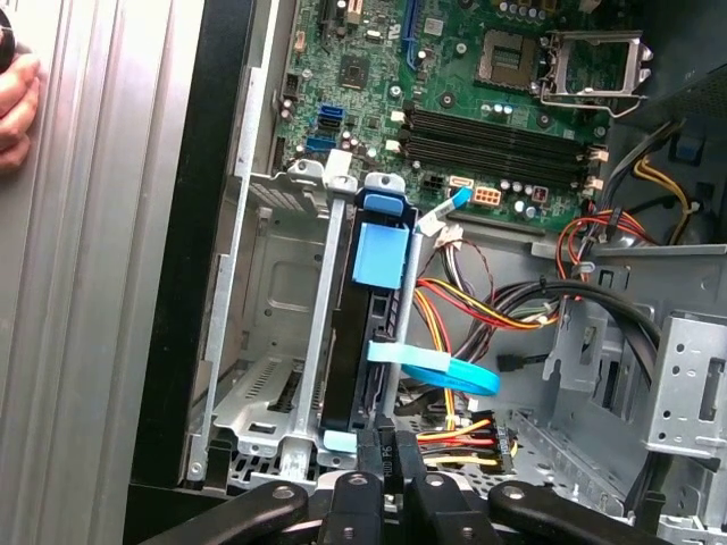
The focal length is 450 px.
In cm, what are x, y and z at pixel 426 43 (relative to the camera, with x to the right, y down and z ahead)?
(4.7, -17.5, 33.1)

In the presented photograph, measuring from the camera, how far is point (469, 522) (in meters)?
0.09

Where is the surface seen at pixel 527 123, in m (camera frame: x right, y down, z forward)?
(0.124, -0.117, 0.337)

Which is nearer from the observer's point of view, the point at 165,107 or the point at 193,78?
the point at 193,78

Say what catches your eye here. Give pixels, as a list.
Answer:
- flat blue cable (454,378)

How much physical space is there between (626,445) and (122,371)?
1.176ft

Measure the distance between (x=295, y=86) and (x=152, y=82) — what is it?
4.56 inches

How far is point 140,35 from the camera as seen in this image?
34.0 centimetres

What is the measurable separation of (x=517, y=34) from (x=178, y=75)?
25.9 cm

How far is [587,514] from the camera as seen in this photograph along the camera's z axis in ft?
0.31

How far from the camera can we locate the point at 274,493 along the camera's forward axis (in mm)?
99

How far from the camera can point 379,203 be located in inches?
7.43

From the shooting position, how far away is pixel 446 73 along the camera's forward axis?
33.3 centimetres

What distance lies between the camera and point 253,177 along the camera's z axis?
0.651ft

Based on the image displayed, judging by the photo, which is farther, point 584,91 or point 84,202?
point 84,202

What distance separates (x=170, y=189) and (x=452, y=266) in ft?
0.73

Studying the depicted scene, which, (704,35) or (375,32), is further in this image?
(375,32)

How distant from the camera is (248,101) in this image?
0.18 m
